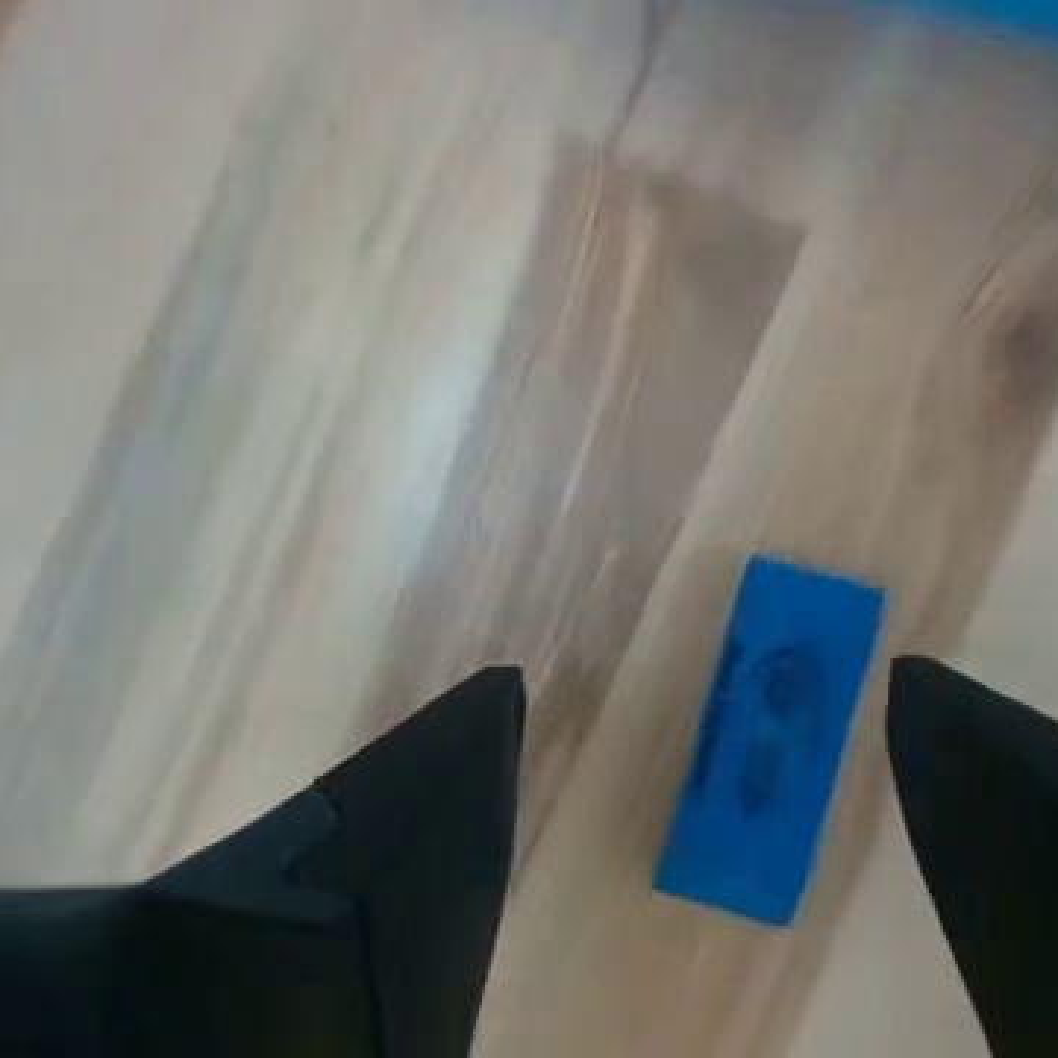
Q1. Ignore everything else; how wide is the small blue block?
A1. 20 mm

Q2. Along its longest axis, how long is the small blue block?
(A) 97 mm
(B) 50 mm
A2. (B) 50 mm

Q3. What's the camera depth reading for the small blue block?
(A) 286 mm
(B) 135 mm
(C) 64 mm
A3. (B) 135 mm

